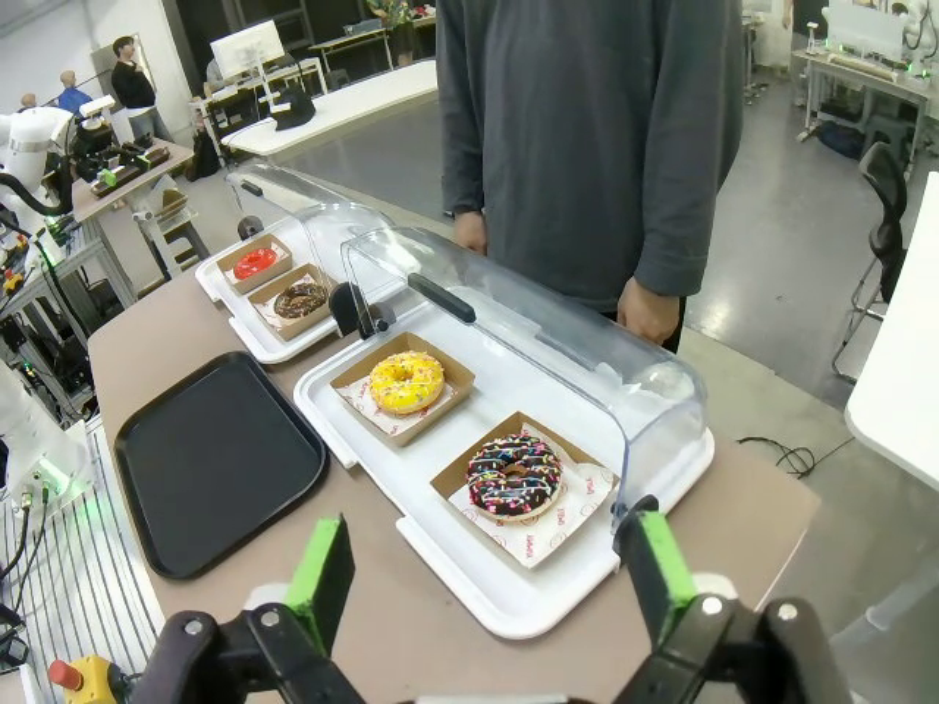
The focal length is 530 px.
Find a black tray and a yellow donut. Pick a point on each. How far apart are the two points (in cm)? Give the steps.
Black tray: pixel (220, 458), depth: about 63.3 cm
Yellow donut: pixel (405, 380), depth: about 63.9 cm
Offset in the image plane: about 26.9 cm
Depth offset = 63.9 - 63.3 = 0.6 cm
Total distance = sqrt(offset in the image plane^2 + depth offset^2) = sqrt(26.9^2 + 0.6^2) = 26.9 cm
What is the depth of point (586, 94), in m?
0.550
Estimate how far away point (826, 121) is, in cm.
311.5
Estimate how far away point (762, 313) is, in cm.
193.1
